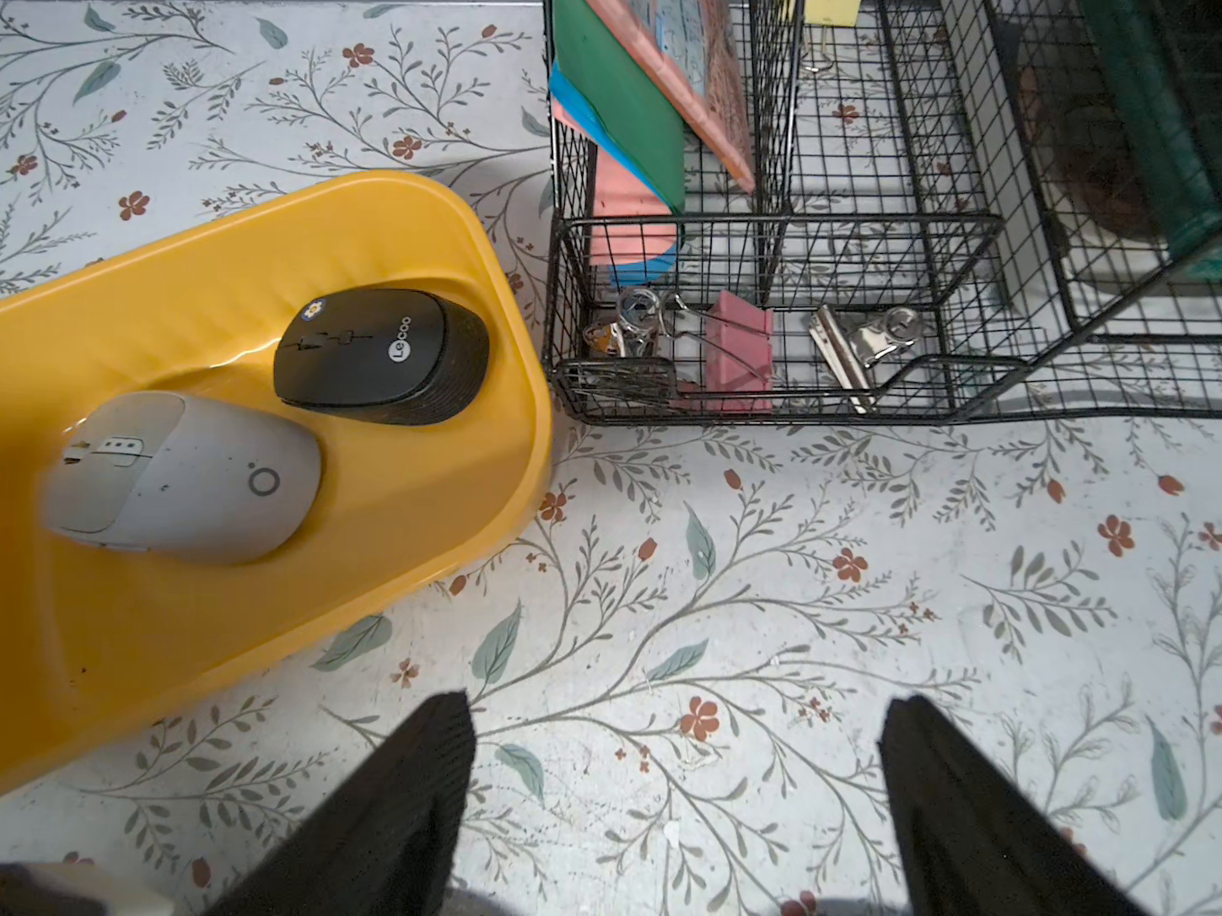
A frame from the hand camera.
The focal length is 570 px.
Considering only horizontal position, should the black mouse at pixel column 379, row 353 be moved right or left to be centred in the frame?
right
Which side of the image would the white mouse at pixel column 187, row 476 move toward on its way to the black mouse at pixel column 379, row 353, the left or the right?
right
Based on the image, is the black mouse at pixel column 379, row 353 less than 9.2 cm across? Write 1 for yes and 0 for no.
1
